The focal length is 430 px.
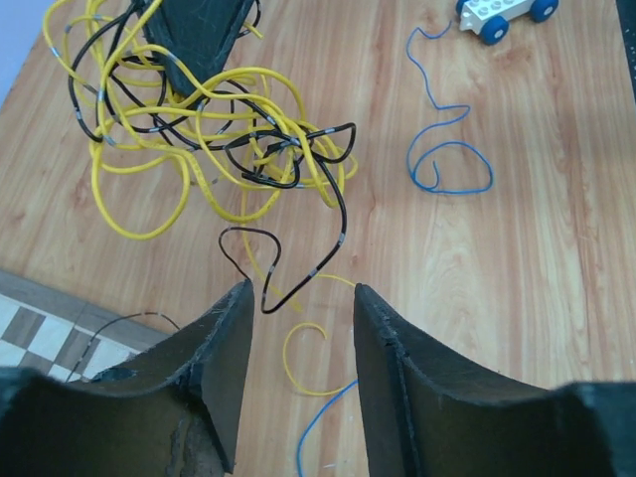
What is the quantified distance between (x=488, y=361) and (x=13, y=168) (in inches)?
20.51

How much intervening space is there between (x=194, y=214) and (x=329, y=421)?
0.755 ft

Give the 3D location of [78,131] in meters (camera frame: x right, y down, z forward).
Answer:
(-0.273, -0.122, 0.479)

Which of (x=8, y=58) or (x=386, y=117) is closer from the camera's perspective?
(x=386, y=117)

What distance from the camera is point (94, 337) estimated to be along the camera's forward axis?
35.3 cm

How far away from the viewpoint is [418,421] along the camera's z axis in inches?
3.00

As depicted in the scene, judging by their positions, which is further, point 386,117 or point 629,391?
point 386,117

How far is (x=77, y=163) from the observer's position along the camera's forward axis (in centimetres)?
46.1

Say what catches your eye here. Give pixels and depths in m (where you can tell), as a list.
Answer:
- looped blue wire (444, 164)
- short yellow curl (287, 353): 0.360 m

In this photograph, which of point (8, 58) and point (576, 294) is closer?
point (576, 294)

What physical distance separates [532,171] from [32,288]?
47.3 centimetres

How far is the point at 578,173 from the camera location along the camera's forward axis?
1.330ft

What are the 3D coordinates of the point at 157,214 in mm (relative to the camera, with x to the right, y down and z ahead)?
(-161, -24, 426)

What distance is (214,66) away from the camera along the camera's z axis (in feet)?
0.491

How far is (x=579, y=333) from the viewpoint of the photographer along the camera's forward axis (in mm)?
347

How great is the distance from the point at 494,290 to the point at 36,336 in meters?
0.392

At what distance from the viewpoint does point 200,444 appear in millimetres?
82

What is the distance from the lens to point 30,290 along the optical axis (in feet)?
1.234
